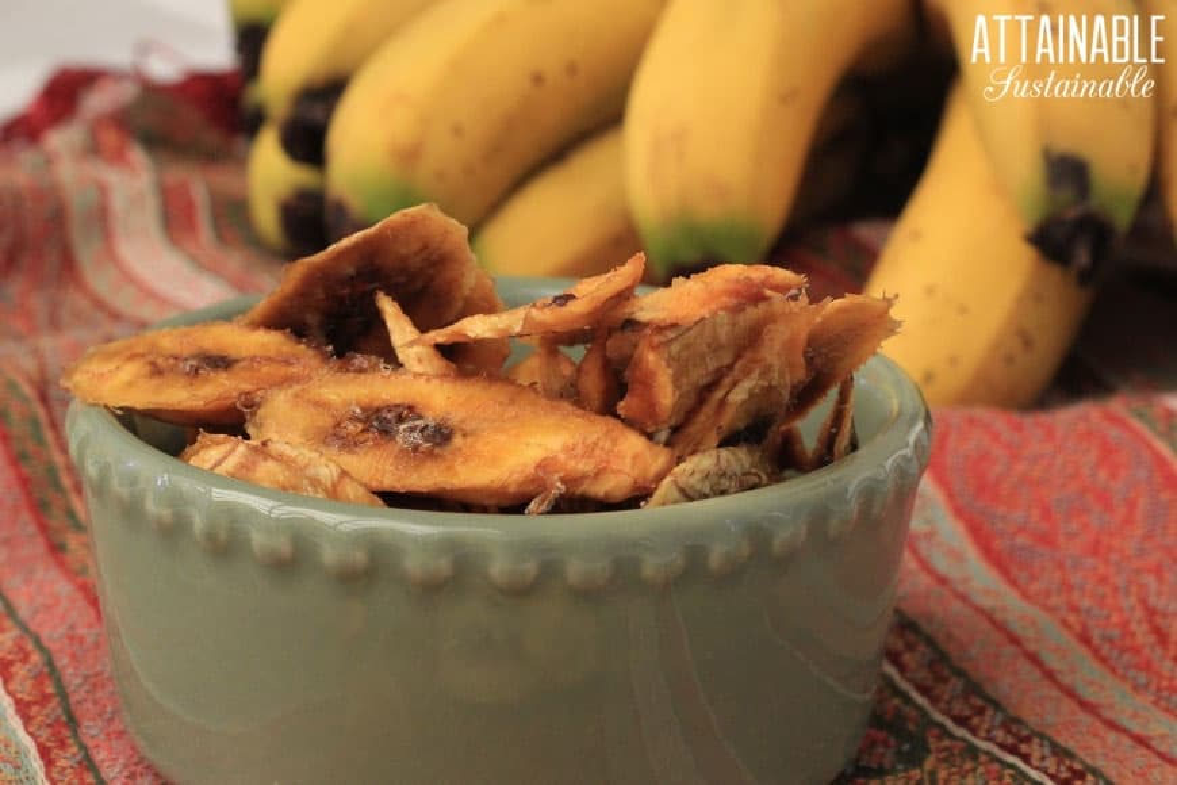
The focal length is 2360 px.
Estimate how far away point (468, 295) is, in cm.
30.7
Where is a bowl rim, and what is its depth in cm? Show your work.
Location: (554, 527)
Edges: (80, 466), (926, 466)
Apparent span = 926 - 80 = 846 px
Real span ≈ 9.8 cm
Depth = focal length · real span / apparent span = 2360 · 9.8 / 846 = 27.3 cm
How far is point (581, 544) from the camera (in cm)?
26.2
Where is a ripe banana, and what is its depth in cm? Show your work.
Location: (973, 282)
Edges: (949, 98), (1000, 404)
Apparent span = √((1000 - 949)² + (404 - 98)²) = 310 px
Real span ≈ 5.9 cm
Depth = focal length · real span / apparent span = 2360 · 5.9 / 310 = 44.9 cm
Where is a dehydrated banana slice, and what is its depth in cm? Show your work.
Location: (462, 436)
Edges: (255, 412), (668, 468)
Apparent span = √((668 - 255)² + (468 - 412)²) = 417 px
Real span ≈ 4.9 cm
Depth = focal length · real span / apparent span = 2360 · 4.9 / 417 = 27.7 cm
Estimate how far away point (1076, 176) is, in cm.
42.0
